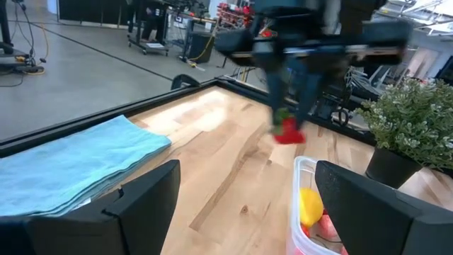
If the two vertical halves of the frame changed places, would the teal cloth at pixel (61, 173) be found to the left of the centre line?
no
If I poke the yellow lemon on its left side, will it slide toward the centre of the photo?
no
